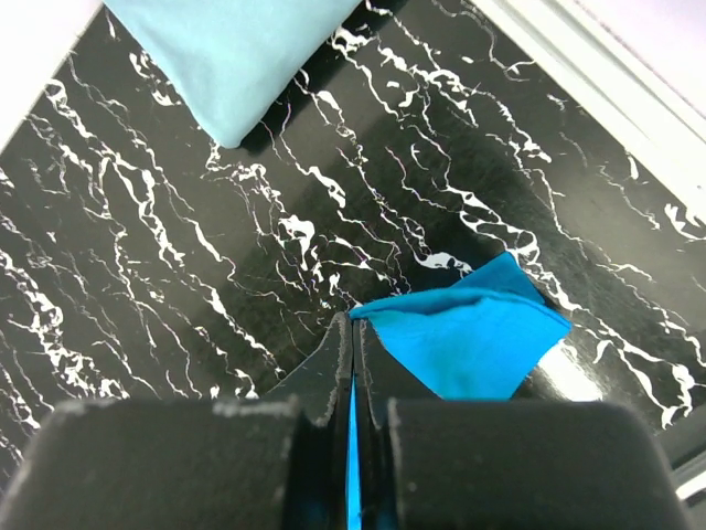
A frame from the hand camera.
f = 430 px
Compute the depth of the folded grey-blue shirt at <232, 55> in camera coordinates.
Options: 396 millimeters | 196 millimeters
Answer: 396 millimeters
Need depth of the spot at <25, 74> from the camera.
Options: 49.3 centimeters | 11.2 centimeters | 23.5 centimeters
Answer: 49.3 centimeters
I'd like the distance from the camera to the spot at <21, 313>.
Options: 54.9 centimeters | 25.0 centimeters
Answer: 54.9 centimeters
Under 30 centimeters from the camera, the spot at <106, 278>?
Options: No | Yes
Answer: No
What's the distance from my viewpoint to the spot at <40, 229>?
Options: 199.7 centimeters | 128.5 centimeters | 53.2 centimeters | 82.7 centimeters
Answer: 53.2 centimeters
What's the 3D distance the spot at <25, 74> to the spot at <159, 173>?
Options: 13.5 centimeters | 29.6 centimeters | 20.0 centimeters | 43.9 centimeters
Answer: 20.0 centimeters
